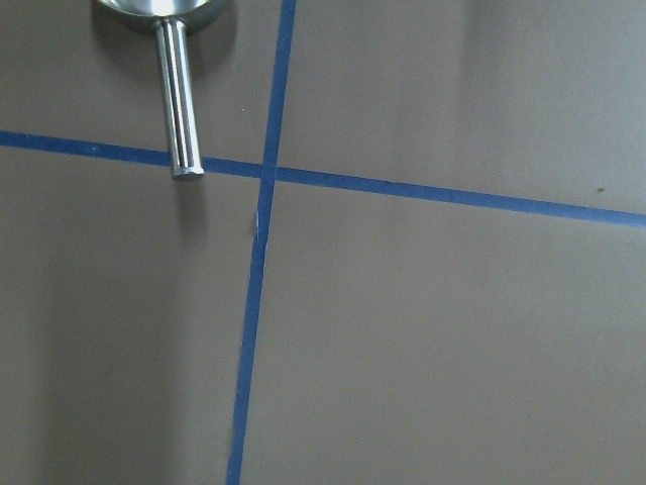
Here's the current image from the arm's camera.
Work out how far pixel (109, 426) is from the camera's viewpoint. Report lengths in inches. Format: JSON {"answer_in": 12.5}
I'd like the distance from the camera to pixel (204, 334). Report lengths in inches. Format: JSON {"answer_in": 12.8}
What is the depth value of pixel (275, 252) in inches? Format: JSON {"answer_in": 13.0}
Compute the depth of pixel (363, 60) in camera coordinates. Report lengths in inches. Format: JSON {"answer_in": 13.3}
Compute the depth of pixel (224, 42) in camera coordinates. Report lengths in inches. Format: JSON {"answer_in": 12.8}
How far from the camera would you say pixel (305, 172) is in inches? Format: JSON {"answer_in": 13.1}
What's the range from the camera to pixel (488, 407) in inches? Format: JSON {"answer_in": 13.9}
